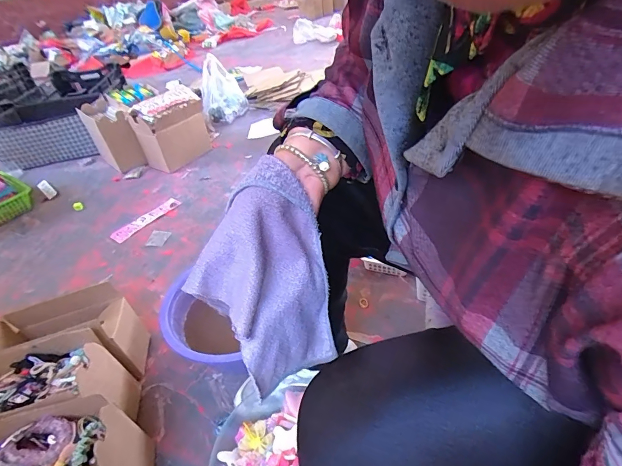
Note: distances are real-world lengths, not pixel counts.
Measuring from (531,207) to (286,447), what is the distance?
0.500m

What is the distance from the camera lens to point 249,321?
0.982ft

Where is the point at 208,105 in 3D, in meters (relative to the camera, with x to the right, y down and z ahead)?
(-0.484, -0.607, 1.731)

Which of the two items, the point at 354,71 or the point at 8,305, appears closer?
the point at 354,71

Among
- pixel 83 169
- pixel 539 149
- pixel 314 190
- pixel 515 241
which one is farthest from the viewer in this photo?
pixel 83 169

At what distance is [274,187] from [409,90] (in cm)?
14.4

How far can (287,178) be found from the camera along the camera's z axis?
31.5 centimetres

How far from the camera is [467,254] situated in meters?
0.182

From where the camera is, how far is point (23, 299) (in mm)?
1015

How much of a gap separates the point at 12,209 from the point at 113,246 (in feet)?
1.684

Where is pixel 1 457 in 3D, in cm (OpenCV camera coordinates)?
(-41.5, 30.2, 49.1)

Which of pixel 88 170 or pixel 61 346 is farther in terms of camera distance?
pixel 88 170

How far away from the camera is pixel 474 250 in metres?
0.177

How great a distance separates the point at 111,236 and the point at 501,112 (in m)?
1.213

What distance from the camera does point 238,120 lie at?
1.790 metres

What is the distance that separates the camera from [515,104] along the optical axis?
11.9 centimetres

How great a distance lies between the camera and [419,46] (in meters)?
0.188

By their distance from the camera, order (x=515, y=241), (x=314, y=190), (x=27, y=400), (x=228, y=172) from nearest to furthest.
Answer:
(x=515, y=241) → (x=314, y=190) → (x=27, y=400) → (x=228, y=172)

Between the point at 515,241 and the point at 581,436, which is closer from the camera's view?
the point at 515,241

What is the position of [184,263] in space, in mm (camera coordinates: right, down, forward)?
(-351, 86, 1011)

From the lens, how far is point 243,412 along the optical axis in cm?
59.9

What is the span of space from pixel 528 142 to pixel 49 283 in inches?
49.87

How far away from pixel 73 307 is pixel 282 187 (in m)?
0.632
